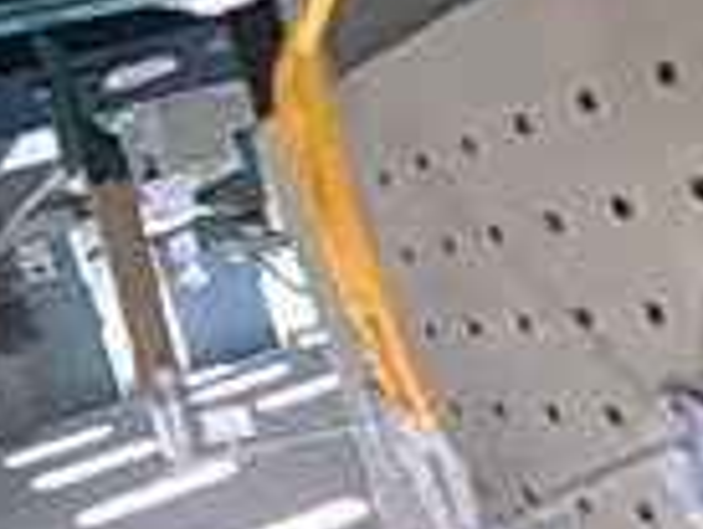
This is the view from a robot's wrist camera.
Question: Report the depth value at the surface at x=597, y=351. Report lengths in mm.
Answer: 330 mm

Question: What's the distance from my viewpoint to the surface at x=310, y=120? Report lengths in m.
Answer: 0.262 m

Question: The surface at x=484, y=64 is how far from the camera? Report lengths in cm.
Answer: 33.6 cm

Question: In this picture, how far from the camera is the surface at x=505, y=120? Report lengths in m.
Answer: 0.336 m

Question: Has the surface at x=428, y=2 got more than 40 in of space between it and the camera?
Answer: no

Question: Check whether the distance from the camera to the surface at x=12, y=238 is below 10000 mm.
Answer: yes

